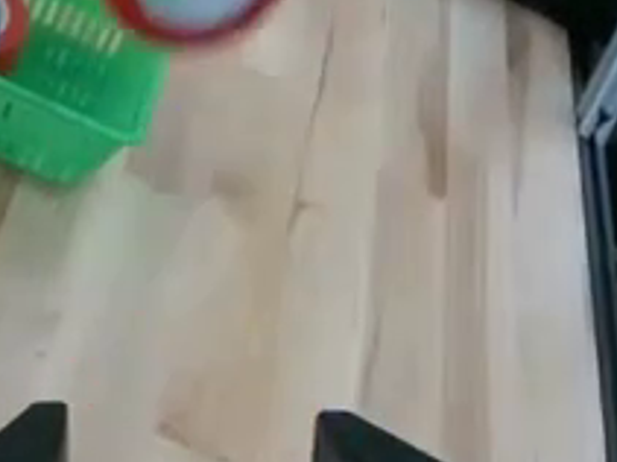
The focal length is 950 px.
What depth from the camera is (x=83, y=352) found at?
1.386ft

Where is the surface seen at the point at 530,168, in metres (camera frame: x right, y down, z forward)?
(0.147, -0.042, 0.702)

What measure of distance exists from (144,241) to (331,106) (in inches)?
7.59

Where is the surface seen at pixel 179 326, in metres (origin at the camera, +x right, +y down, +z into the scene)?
(-0.064, 0.047, 0.461)

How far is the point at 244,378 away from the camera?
464 mm

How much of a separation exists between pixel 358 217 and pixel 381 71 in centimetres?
14.4

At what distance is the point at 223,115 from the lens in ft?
1.848

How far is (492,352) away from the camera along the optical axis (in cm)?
57.2

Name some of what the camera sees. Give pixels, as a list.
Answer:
- green tray (39,83)

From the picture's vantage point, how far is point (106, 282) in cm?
45.1

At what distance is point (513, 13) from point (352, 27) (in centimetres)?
19.2

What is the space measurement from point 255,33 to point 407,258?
0.178 metres

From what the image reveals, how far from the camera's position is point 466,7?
0.791 m

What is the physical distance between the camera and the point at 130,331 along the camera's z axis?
44.3 centimetres

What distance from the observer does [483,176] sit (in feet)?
2.190
